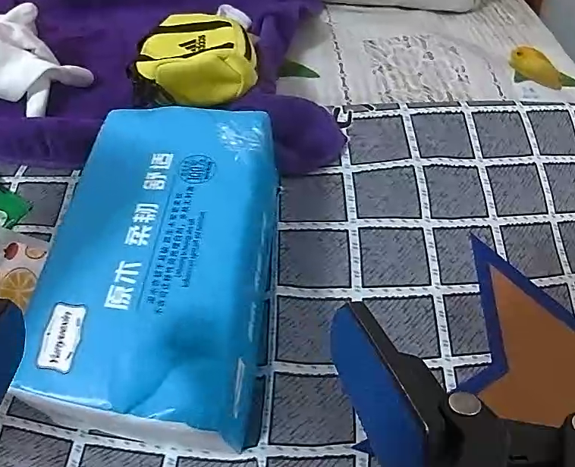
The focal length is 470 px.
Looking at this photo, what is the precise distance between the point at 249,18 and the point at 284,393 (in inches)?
10.66

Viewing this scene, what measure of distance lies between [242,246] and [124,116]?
10.3 centimetres

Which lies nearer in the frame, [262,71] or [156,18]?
[262,71]

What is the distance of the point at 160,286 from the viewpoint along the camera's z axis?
0.549ft

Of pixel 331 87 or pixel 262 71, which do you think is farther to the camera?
pixel 331 87

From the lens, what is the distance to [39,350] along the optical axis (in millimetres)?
153

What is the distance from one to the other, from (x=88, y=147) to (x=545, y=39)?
0.417 metres

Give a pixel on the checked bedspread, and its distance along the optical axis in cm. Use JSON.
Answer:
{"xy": [509, 197], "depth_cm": 25.9}

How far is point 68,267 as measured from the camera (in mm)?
174

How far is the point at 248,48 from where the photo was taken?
265mm

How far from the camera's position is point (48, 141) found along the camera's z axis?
10.26 inches

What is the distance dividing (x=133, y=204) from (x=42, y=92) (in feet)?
0.575

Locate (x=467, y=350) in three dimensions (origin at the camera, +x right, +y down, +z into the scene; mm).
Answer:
(90, 57, 212)

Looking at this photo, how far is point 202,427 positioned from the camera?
0.144 meters

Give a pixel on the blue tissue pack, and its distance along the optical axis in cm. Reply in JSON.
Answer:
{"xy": [168, 258], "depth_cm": 17.4}

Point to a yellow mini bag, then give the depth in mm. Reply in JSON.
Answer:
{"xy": [195, 61], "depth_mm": 235}

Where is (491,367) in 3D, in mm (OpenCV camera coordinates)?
(102, 65, 206)

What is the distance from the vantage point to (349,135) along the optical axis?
0.933ft

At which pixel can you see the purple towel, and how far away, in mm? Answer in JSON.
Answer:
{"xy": [108, 7], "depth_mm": 382}

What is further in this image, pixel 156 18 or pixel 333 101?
pixel 156 18

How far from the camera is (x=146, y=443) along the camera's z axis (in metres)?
0.186

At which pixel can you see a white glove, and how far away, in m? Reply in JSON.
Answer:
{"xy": [10, 53], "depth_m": 0.279}
